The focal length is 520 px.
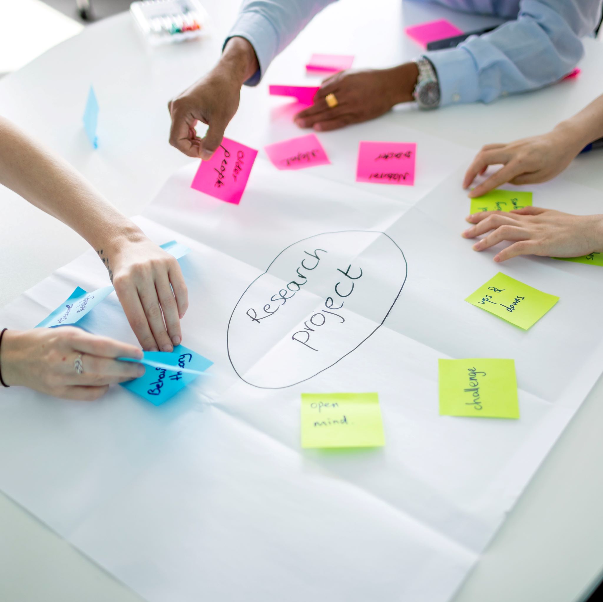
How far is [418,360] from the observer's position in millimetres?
676

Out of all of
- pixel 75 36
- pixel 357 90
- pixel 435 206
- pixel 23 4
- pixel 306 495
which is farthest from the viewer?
pixel 23 4

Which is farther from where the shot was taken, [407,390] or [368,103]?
[368,103]

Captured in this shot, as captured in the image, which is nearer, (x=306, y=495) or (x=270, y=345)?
(x=306, y=495)

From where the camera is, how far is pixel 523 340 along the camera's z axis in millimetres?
692

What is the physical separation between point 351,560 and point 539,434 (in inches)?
10.3

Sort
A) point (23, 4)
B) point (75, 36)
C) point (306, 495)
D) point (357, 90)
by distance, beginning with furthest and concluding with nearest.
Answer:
point (23, 4), point (75, 36), point (357, 90), point (306, 495)

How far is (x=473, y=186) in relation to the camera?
957mm

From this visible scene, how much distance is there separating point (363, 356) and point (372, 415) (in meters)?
0.09

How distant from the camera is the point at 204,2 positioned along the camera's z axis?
1509 millimetres

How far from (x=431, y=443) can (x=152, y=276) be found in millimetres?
423

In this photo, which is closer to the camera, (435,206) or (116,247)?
(116,247)

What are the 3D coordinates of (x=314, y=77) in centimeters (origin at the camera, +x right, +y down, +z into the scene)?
(3, -54, 125)

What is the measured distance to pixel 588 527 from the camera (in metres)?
0.53

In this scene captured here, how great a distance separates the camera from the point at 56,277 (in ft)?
2.68

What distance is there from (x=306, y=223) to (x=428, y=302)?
265 mm

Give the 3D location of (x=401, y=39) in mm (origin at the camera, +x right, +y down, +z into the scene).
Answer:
(259, -677, 1335)

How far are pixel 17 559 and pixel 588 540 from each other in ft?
1.92

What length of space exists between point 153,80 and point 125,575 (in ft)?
3.61

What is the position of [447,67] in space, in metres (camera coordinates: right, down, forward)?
(0.31, -0.50, 1.11)

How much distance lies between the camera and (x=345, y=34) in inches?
54.0

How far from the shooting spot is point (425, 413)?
0.62 meters

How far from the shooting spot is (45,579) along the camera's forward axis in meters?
0.52
